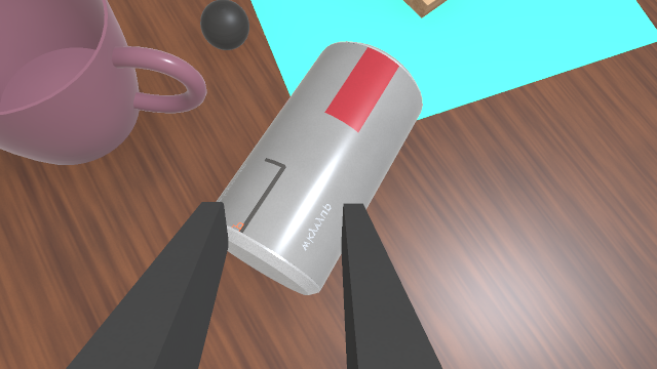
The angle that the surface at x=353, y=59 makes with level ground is 18 degrees.
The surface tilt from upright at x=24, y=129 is 2 degrees.
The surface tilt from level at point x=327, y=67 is 38 degrees.
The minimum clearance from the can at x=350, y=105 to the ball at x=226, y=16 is 0.05 m.
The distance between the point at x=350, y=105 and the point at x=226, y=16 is 0.11 m.
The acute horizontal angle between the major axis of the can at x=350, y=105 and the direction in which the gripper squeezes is 61 degrees.
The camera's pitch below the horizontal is 70 degrees.
